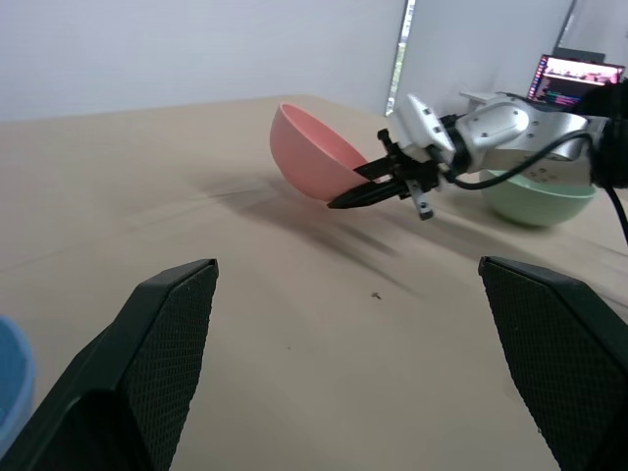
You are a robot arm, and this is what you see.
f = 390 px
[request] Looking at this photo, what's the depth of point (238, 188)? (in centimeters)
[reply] 44 cm
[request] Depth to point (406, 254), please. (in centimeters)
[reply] 35 cm
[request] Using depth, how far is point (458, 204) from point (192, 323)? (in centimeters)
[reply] 44 cm
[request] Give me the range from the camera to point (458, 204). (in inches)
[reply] 18 in
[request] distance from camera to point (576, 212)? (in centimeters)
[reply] 41 cm
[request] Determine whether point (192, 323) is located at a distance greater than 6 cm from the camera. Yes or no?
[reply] yes
